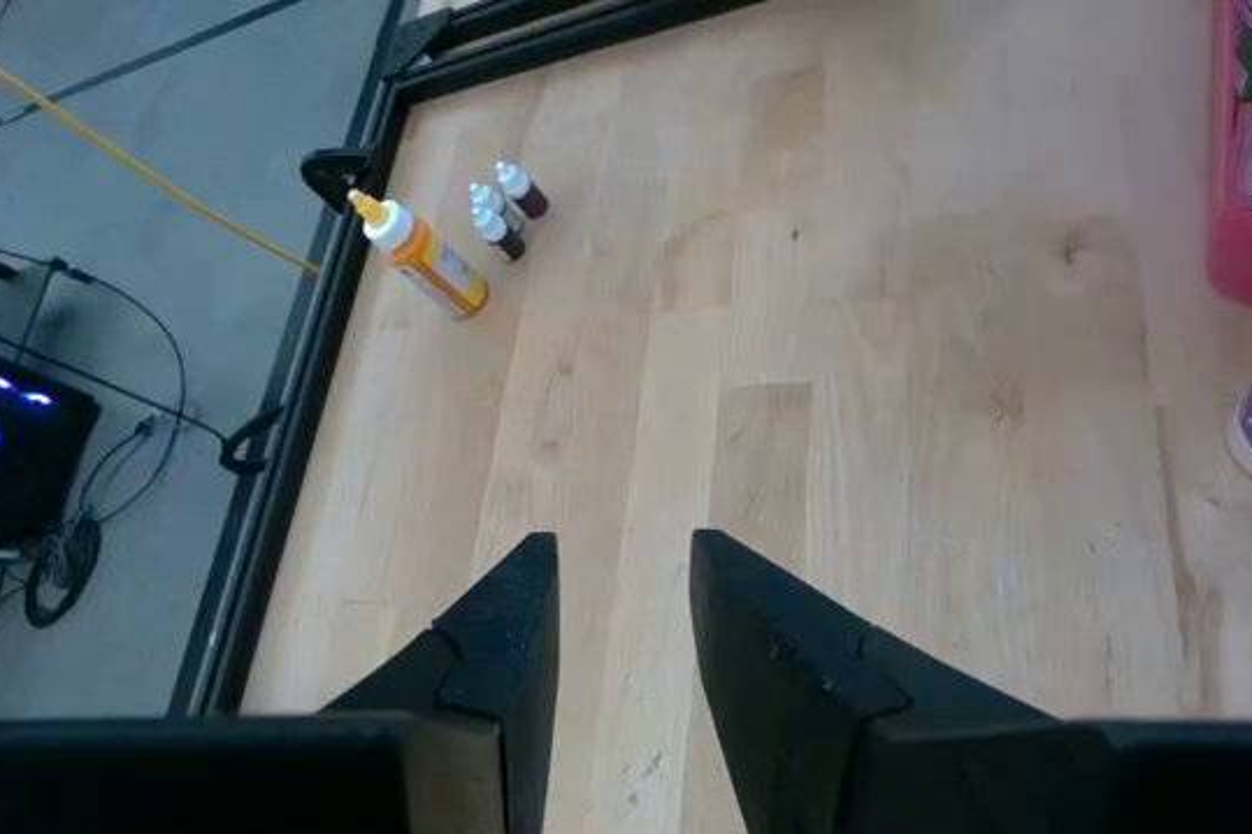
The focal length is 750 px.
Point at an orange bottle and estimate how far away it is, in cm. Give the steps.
Pixel: (421, 256)
Opposite edges: (350, 190), (480, 310)
Span in the image = √((480 − 350)² + (310 − 190)²) = 177 px
Actual span ≈ 11.4 cm
Depth = focal length × actual span ÷ span in the image = 750 × 11.4 ÷ 177 = 48.3 cm
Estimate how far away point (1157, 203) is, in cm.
33.7
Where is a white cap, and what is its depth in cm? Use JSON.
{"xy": [514, 182], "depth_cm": 49.5}
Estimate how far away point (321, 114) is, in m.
2.321
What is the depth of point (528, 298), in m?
0.498
